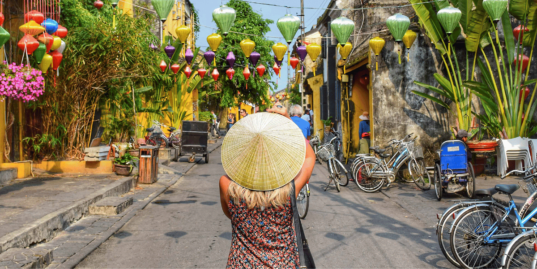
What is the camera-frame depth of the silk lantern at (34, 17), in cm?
836.3
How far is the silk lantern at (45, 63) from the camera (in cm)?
891.4
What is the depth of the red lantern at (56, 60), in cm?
920.3
